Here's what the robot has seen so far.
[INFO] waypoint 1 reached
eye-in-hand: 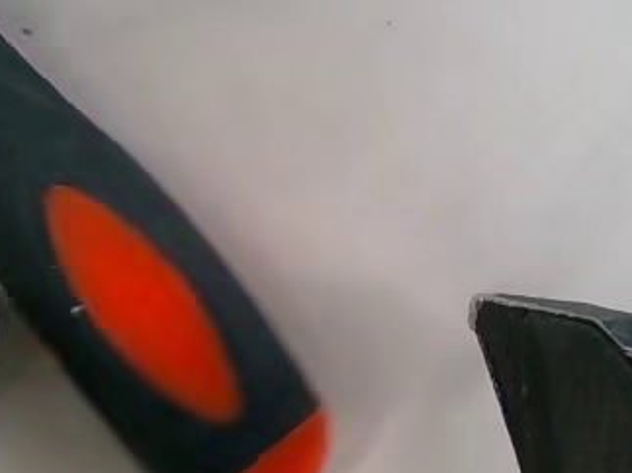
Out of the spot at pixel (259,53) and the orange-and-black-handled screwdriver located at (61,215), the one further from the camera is the spot at pixel (259,53).
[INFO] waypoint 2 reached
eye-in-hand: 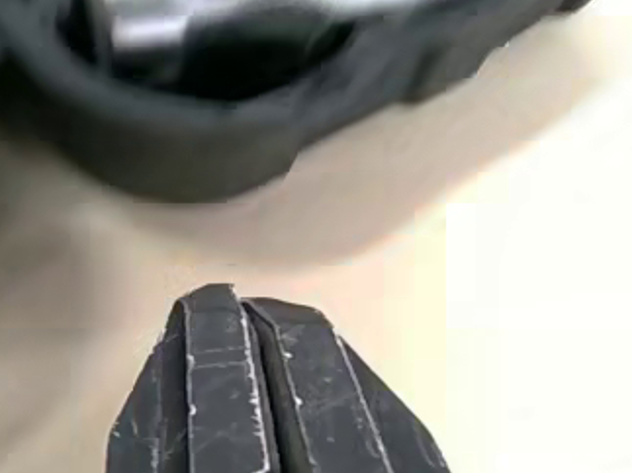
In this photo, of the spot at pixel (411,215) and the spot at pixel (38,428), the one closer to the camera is the spot at pixel (38,428).
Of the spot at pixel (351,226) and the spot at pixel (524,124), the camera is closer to the spot at pixel (351,226).
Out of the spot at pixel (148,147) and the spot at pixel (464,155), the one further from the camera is the spot at pixel (464,155).
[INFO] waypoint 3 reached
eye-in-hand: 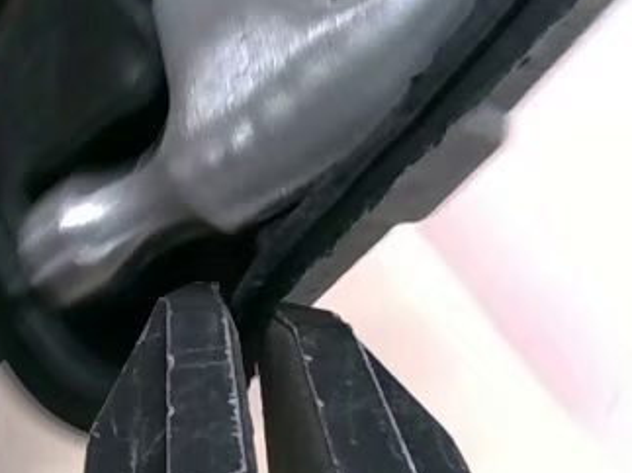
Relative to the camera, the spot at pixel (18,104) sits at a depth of 11.7 cm.
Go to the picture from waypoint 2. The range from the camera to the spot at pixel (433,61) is 13.3 cm.
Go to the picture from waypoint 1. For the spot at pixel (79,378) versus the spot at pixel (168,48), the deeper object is the spot at pixel (168,48).
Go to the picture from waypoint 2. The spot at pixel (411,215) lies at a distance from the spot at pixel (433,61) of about 2.7 cm.
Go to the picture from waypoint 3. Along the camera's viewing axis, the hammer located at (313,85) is 9.4 cm out.
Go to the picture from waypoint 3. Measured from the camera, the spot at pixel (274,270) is 10.7 cm away.
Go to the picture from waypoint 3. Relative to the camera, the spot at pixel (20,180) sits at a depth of 11.7 cm.
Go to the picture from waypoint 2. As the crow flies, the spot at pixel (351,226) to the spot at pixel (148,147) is 4.3 cm.
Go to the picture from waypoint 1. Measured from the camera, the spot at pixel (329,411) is 10.3 cm away.
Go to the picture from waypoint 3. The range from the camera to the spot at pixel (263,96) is 9.6 cm.
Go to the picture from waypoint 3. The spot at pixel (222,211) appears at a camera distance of 10.1 cm.
